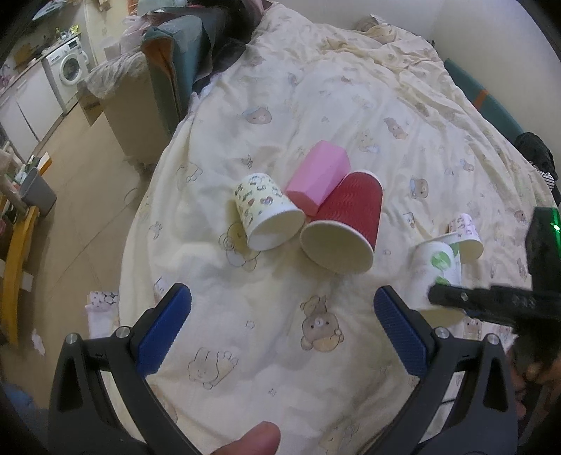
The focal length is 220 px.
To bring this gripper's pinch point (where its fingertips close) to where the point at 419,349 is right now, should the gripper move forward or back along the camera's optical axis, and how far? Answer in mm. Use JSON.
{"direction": "back", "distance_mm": 72}

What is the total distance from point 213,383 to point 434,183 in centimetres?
49.0

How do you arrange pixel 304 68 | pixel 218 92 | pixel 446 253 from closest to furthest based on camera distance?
1. pixel 446 253
2. pixel 218 92
3. pixel 304 68

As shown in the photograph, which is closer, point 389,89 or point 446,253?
point 446,253

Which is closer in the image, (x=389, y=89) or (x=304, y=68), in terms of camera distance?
(x=304, y=68)

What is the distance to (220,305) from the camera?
217mm

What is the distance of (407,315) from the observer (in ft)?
0.251

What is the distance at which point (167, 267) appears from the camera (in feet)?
0.654

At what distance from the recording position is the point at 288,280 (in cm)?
24.9

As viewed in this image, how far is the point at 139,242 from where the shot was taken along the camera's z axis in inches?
8.79

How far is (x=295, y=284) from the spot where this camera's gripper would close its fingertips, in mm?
124

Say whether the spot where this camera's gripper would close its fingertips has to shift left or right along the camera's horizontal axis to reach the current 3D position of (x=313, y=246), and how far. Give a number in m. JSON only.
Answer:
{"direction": "right", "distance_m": 0.036}

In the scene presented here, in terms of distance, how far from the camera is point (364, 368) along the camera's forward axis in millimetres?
199

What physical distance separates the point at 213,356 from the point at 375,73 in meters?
0.944

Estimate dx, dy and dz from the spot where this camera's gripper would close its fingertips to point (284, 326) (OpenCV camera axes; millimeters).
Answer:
(3, 78, 90)

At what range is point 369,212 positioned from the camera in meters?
0.229

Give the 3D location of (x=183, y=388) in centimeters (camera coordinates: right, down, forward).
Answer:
(-9.5, 15.7, 14.6)

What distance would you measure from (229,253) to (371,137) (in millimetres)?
355

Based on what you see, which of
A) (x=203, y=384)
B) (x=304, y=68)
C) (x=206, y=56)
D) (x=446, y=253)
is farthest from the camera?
(x=304, y=68)

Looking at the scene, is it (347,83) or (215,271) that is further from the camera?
(347,83)

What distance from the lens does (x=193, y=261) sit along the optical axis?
0.220m

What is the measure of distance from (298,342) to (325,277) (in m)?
0.087

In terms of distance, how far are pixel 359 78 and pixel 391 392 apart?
0.801 metres

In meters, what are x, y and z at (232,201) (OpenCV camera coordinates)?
(-0.060, -0.029, 0.257)

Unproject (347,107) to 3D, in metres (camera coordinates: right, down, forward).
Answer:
(0.152, -0.270, 0.428)

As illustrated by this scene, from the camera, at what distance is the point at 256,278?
0.247 metres

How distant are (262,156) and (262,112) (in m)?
0.097
